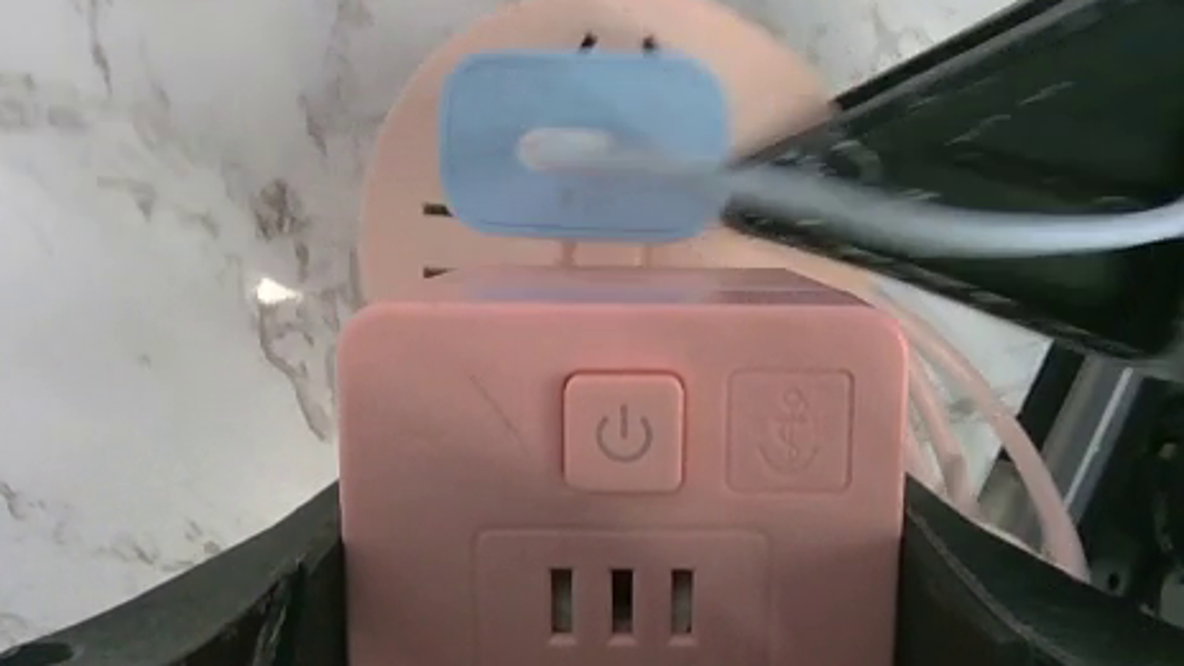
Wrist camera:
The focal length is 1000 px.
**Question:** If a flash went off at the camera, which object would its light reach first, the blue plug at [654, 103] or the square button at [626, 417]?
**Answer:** the square button

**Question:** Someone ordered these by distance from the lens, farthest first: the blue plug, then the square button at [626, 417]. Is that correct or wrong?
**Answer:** correct

